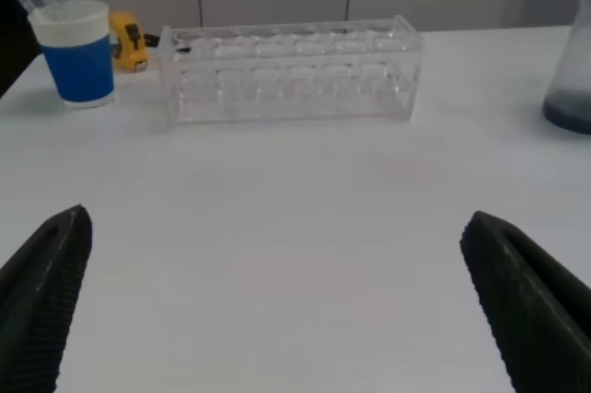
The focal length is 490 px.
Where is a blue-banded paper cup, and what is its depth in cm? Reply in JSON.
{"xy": [74, 35], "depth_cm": 46.4}
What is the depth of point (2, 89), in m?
2.424
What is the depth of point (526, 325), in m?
0.092
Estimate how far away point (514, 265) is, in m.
0.096
